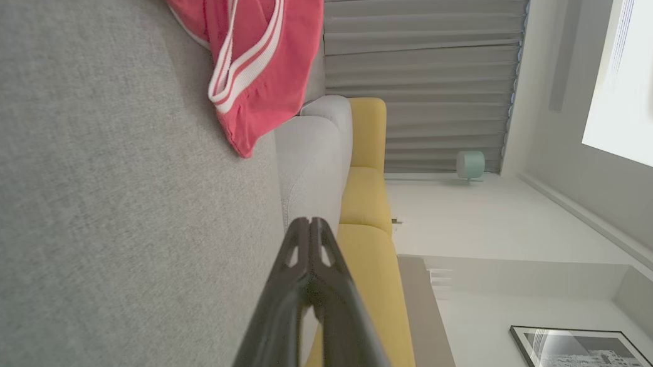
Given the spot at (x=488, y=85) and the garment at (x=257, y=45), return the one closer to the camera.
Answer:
Going with the garment at (x=257, y=45).
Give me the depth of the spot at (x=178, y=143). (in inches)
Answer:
I'd estimate 6.8 in.
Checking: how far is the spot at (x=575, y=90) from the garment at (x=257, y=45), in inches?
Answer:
It comes to 138.6 in.
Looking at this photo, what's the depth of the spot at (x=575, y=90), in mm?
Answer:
Roughly 2816 mm.
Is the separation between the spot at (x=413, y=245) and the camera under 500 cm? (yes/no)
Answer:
Yes.
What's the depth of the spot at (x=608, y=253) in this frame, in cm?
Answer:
Roughly 205.3 cm from the viewpoint.
